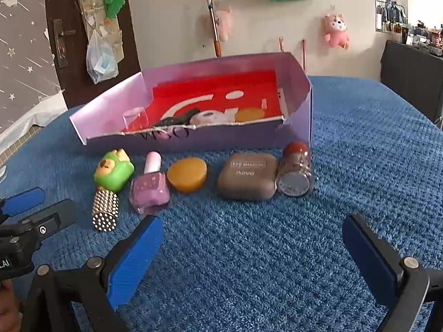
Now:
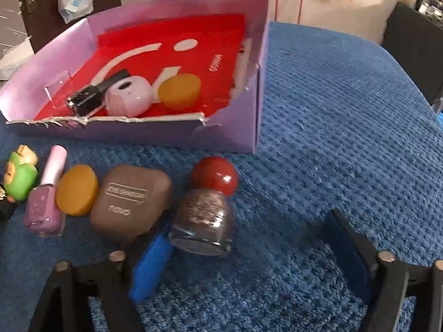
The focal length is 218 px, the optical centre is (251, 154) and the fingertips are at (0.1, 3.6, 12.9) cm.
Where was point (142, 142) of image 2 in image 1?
[231, 147]
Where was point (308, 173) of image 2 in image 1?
[344, 151]
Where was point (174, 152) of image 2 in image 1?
[257, 151]
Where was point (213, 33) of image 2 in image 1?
[253, 86]
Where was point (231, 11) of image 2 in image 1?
[263, 69]
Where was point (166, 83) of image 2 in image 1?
[238, 112]
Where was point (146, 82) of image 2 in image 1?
[221, 113]
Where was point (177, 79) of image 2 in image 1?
[246, 110]
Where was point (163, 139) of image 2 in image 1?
[251, 141]
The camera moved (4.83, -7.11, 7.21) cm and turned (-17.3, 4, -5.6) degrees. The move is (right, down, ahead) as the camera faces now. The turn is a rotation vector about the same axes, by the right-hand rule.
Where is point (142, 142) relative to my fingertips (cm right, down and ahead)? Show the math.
Match in image 1: (231, 147)
Lens distortion: too large to triangulate
Depth: about 14.3 cm
Right of the camera: about -7.9 cm
Down from the camera: about -0.9 cm
Offset = (right, down, depth) - fingertips = (-7.9, -0.9, 14.3) - (0.1, 3.6, 12.9) = (-8.0, -4.5, 1.4) cm
Between the fingers? no
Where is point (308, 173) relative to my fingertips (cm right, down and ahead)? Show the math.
Match in image 1: (344, 151)
Lens distortion: small
Without the rotation = (344, 151) rotated by (17.3, -4, 5.6) degrees = (333, 93)
Shift in y = 93 - 173 = -80 px
Pixels from centre = 93 - 154 = -61 px
Depth = (focal length * move down - pixels from centre * move ahead) / shift = (218 * (-7.11) - (-61) * 7.21) / (-80) = (-1549.98 - (-439.81)) / (-80) = -1110.17 / (-80) = 13.9 cm
Right of the camera = (x - centre x) * depth / focal length = (308 - 251) * 13.9 / 218 = 3.6 cm
Down from the camera = (y - centre y) * depth / focal length = (173 - 154) * 13.9 / 218 = 1.2 cm
Offset = (right, down, depth) - fingertips = (3.6, 1.2, 13.9) - (0.1, 3.6, 12.9) = (3.5, -2.4, 1.0) cm
Between the fingers? no
